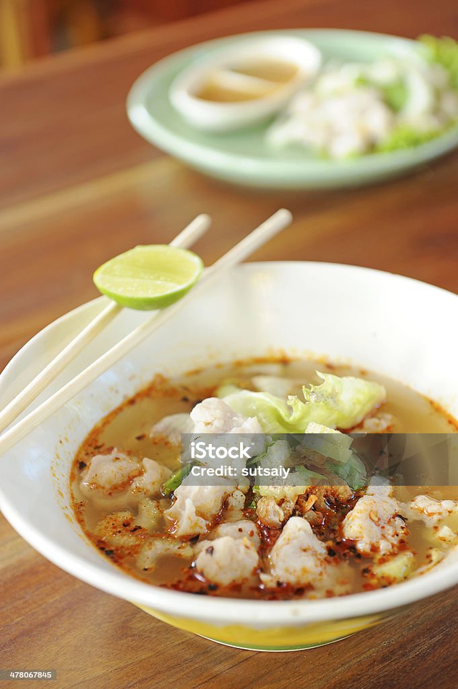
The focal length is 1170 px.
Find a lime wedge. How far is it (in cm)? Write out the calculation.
Position in the image: (148, 276)
Edges: (95, 285), (202, 267)
Size in the image = sqrt((202 - 95)^2 + (285 - 267)^2) = 109 px
Real size ≈ 3.9 cm
Distance from the camera = focal length * real size / size in the image = 1170 * 3.9 / 109 = 41.9 cm
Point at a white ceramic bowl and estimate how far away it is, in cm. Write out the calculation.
Position in the image: (245, 107)
Edges: (177, 109), (319, 51)
Size in the image = sqrt((319 - 177)^2 + (109 - 51)^2) = 153 px
Real size ≈ 8.4 cm
Distance from the camera = focal length * real size / size in the image = 1170 * 8.4 / 153 = 64.2 cm
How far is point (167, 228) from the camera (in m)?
0.548
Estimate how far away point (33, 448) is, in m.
0.368
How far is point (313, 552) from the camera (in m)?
0.346
